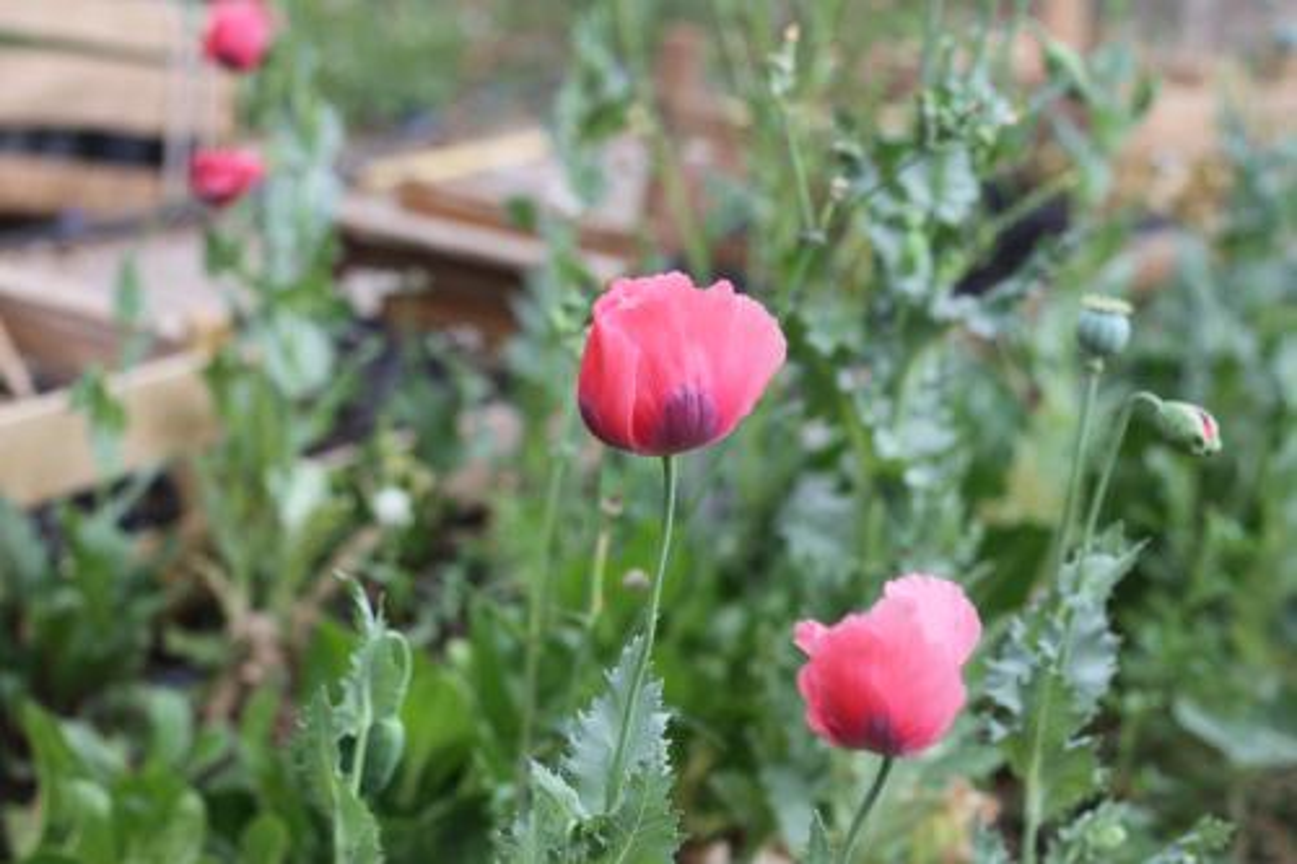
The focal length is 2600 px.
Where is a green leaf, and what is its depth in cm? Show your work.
Location: (1059, 681)
Endpoints: (1041, 813), (1101, 538)
Apparent size = √((1101 - 1041)² + (813 - 538)²) = 281 px
Physical size ≈ 11.5 cm
Distance = focal length × physical size / apparent size = 2600 × 11.5 / 281 = 106.4 cm
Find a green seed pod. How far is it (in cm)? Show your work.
Location: (382, 753)
Endpoints: (369, 795), (392, 717)
Apparent size = √((392 - 369)² + (795 - 717)²) = 81 px
Physical size ≈ 3.2 cm
Distance = focal length × physical size / apparent size = 2600 × 3.2 / 81 = 102.7 cm
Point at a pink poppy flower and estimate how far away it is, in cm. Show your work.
Location: (675, 364)
Endpoints: (579, 403), (776, 323)
Apparent size = √((776 - 579)² + (403 - 323)²) = 213 px
Physical size ≈ 7.0 cm
Distance = focal length × physical size / apparent size = 2600 × 7.0 / 213 = 85.4 cm
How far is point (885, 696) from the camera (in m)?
0.871
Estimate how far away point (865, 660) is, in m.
0.870
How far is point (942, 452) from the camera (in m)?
1.338
